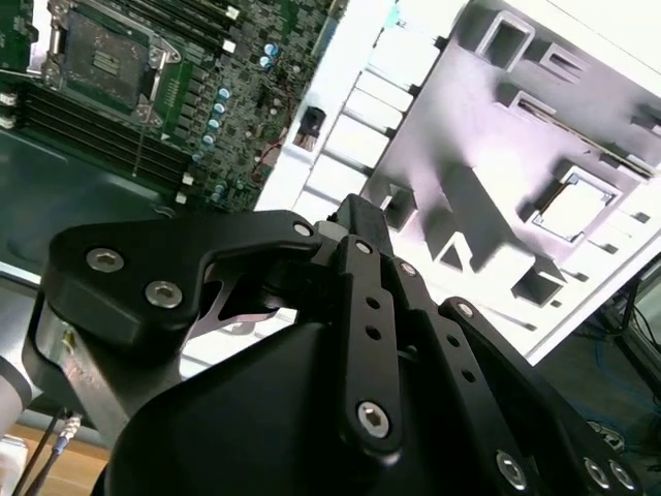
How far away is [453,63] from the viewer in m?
0.320

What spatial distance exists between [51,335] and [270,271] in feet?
0.167

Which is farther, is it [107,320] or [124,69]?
[124,69]

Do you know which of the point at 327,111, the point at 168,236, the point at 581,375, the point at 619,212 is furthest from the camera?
the point at 581,375

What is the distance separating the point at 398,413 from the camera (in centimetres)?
6.8

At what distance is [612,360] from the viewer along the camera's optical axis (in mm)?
1618

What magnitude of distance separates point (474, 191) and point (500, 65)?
0.093 metres

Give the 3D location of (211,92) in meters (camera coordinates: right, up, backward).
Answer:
(-0.094, 0.121, -0.324)

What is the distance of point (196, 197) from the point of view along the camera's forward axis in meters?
0.368

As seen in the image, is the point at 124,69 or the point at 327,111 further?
the point at 124,69

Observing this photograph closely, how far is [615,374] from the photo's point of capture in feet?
5.453

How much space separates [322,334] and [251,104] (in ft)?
0.919

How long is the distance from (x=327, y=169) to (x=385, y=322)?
0.974 ft

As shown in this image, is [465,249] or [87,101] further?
[465,249]

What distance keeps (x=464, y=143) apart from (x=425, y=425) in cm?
31.6

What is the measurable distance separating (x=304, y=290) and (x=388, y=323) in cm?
3.1

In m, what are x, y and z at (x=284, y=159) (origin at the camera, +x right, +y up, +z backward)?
(-0.021, 0.040, -0.194)

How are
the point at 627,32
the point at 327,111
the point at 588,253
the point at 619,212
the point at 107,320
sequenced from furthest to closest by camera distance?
the point at 588,253 > the point at 619,212 > the point at 627,32 > the point at 327,111 > the point at 107,320

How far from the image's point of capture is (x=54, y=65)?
0.313 metres

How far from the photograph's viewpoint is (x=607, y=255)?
413mm

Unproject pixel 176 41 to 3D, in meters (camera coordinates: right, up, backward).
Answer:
(-0.115, 0.153, -0.305)

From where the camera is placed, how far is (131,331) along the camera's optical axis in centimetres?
6.9

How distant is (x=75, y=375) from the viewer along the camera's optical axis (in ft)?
0.248
